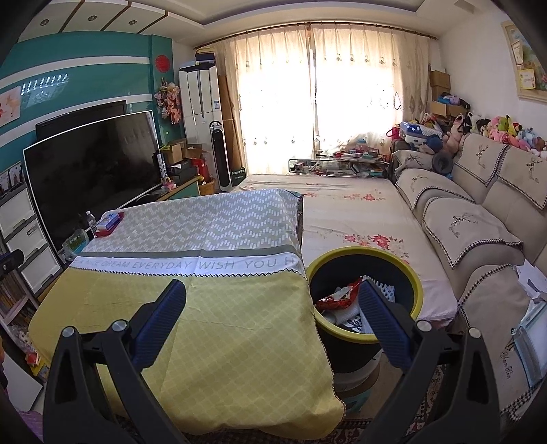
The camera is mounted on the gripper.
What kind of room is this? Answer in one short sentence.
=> It is a lived-in living room.
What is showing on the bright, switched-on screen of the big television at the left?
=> Nothing; its screen is dark.
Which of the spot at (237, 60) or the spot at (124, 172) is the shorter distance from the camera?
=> The spot at (124, 172).
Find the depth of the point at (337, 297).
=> 40 cm.
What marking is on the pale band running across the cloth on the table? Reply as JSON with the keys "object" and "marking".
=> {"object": "pale band on the tablecloth", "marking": "printed lettering"}
